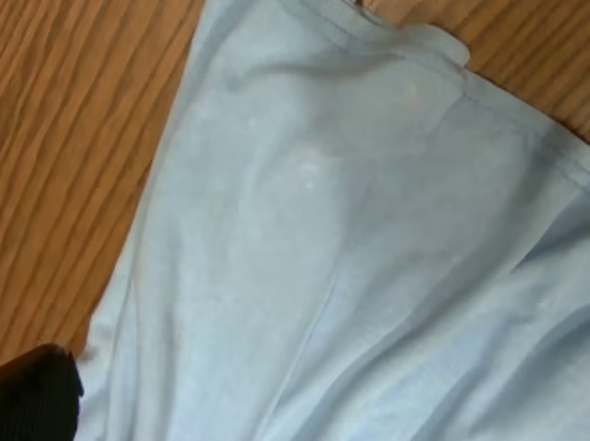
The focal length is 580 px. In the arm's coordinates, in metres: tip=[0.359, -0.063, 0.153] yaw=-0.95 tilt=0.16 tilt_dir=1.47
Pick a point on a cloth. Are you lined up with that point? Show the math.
Cloth: pixel (402, 271)
Where the gripper would land: (396, 129)
Offset right in the picture ≈ 0.005 m
Offset up in the picture ≈ -0.067 m
Picture right, in the arm's axes = (cos(yaw), sin(yaw)) = (cos(-0.95), sin(-0.95)) = (0.582, -0.813)
Picture up, in the arm's axes = (-sin(yaw), cos(yaw)) = (0.813, 0.582)
Move = offset right * picture right + offset up * picture up = 0.005 * (0.582, -0.813) + (-0.067) * (0.813, 0.582) = (-0.052, -0.043) m
Goal = tip + move = (0.359, -0.063) + (-0.052, -0.043) = (0.307, -0.106) m
Length of the move = sqrt((-0.052)^2 + (-0.043)^2) = 0.067 m
Lined up (within 0.02 m)? 0.067 >= 0.02, so no
